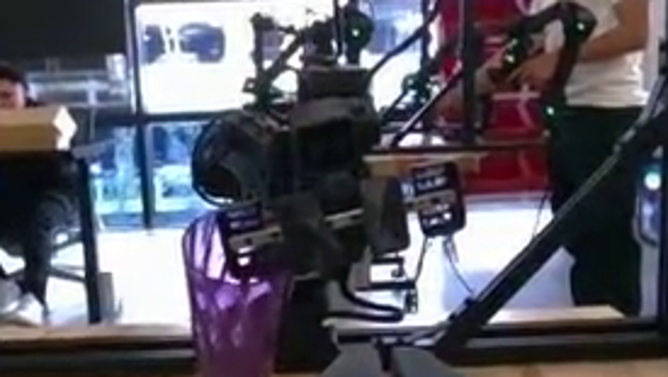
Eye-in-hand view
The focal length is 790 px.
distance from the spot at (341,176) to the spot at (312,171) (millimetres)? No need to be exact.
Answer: 23 mm.
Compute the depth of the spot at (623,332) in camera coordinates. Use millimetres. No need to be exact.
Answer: 783 mm.
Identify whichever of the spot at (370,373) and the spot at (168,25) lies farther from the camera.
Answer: The spot at (168,25).
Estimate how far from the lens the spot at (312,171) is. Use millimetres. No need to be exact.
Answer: 605 mm.
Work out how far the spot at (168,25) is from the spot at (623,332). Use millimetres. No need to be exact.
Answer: 3671 mm.
